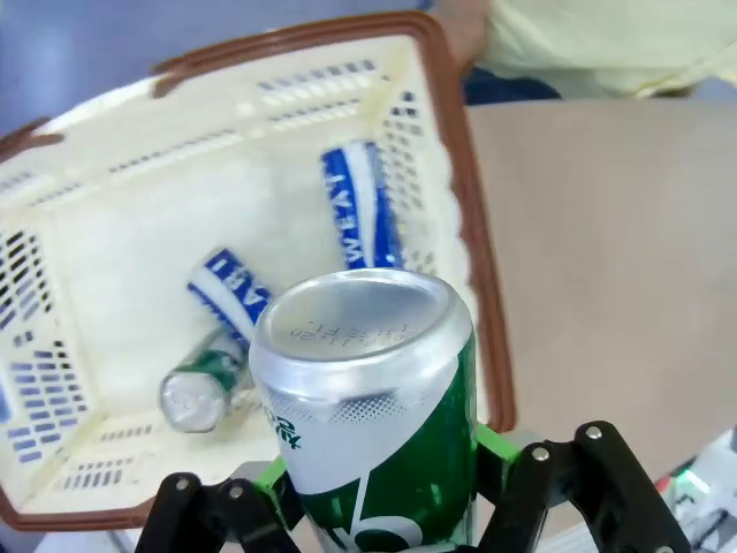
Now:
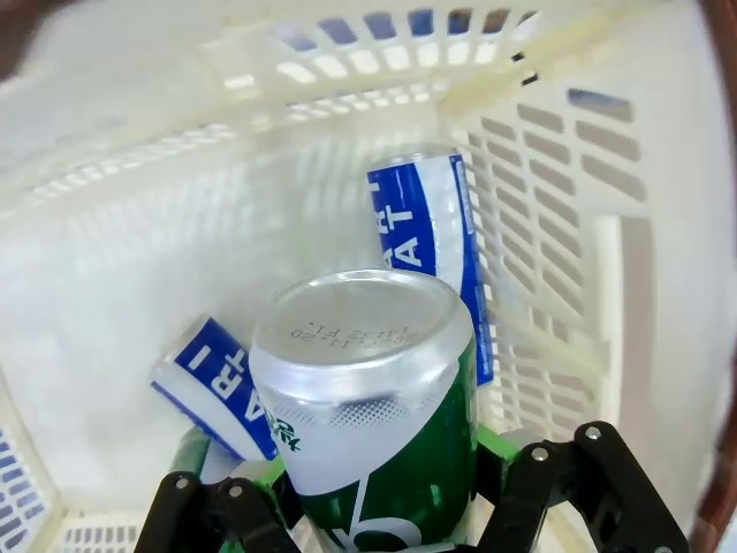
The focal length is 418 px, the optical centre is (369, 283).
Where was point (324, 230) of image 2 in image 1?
[296, 197]
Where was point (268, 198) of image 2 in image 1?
[262, 178]
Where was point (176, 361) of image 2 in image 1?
[204, 266]
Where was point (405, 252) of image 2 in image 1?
[340, 201]
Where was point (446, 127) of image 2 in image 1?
[370, 130]
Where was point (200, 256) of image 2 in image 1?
[221, 214]
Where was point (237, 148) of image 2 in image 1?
[244, 148]
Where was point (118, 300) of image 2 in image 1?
[166, 244]
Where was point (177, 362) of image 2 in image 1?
[205, 267]
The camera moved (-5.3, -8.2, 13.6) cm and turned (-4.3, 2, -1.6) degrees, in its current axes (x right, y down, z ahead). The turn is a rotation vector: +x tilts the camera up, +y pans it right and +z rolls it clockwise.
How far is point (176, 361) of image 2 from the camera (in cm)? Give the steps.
Same point in image 1: (204, 266)
Lens distortion: too large to triangulate
Estimated depth ≈ 19.3 cm
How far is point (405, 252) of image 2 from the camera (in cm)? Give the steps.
Same point in image 1: (340, 201)
Lens distortion: small
With the camera's turn undone = (340, 201) rotated by (4.3, -2, 1.6) degrees = (327, 167)
Parallax in y = 167 - 252 = -85 px
Pixels from centre = 167 - 283 = -116 px
Depth = (focal length * move down - pixels from centre * move ahead) / parallax = (418 * (-8.2) - (-116) * 13.6) / (-85) = (-3427.6 - (-1577.6)) / (-85) = -1850 / (-85) = 21.8 cm
